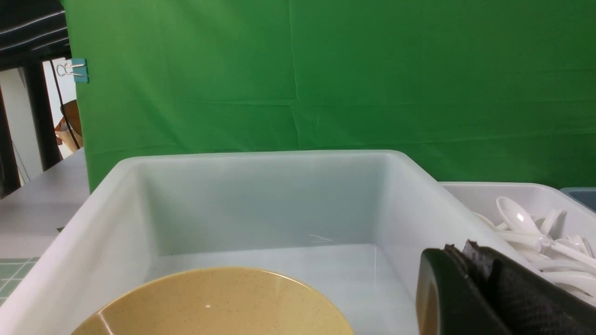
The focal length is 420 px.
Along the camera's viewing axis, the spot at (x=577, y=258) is 52 centimetres out.
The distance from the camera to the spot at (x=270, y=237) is 62 centimetres.
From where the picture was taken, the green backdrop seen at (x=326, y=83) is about 60 centimetres away.
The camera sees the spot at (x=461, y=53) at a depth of 59 centimetres.
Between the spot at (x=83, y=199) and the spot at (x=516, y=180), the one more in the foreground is the spot at (x=516, y=180).
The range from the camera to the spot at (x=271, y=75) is 59 centimetres.
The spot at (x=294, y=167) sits 59 centimetres from the camera.
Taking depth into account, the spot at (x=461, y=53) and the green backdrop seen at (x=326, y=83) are 19 centimetres apart.
